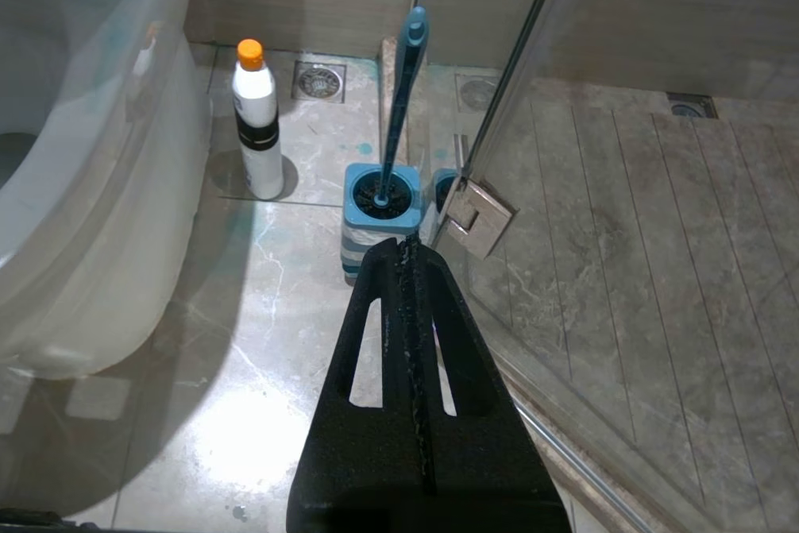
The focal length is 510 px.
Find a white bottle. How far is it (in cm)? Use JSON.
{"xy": [256, 103], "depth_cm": 62.3}
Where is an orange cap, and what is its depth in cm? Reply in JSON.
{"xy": [248, 49], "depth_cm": 59.8}
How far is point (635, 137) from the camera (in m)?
0.33
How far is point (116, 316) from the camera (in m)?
0.58
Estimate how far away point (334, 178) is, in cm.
80.7
